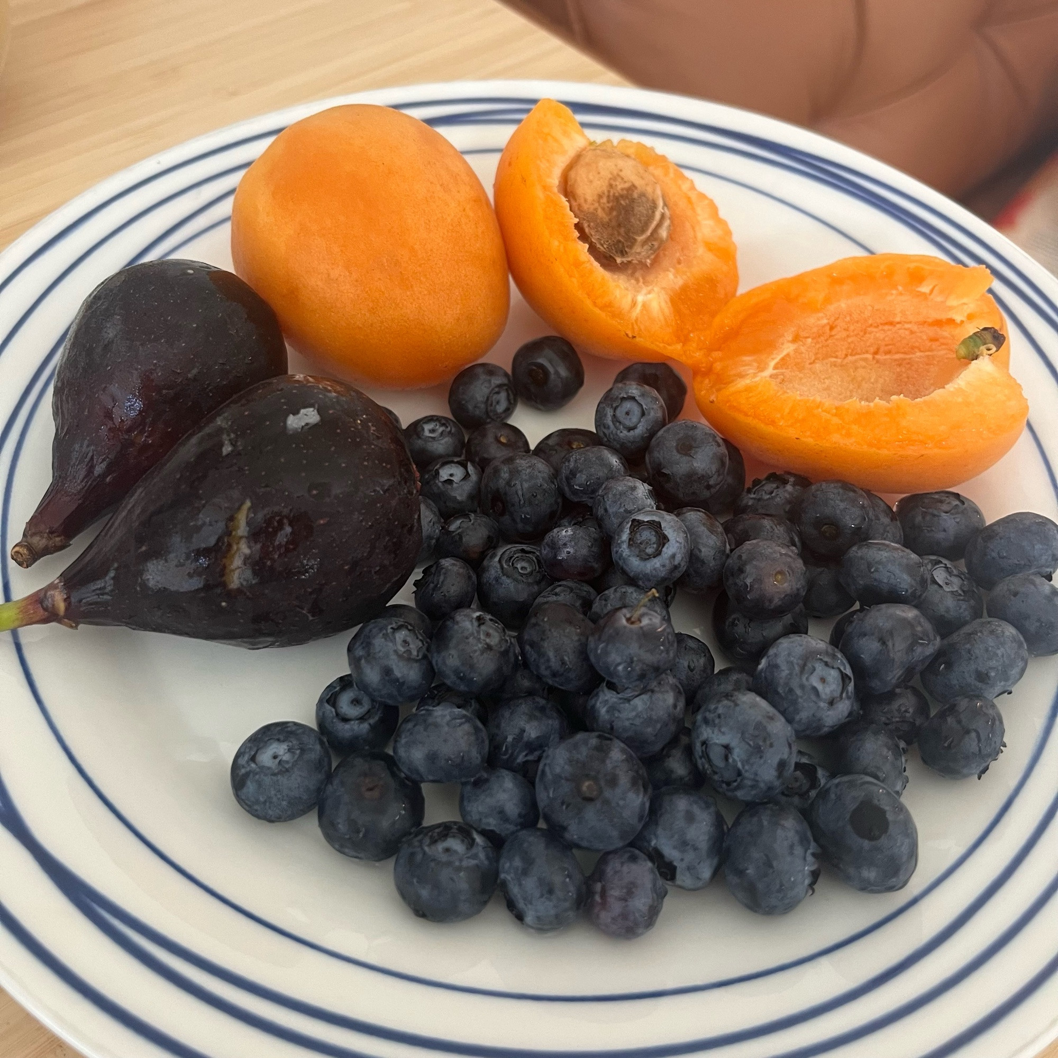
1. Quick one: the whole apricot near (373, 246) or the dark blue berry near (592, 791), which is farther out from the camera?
the whole apricot
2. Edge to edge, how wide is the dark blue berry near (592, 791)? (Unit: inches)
approx. 0.7 in
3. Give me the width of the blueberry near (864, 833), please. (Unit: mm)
approx. 18 mm
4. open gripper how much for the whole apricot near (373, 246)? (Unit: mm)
approx. 50 mm
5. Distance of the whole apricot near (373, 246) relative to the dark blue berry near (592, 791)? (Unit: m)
approx. 0.097 m
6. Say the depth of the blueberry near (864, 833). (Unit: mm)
approx. 185 mm
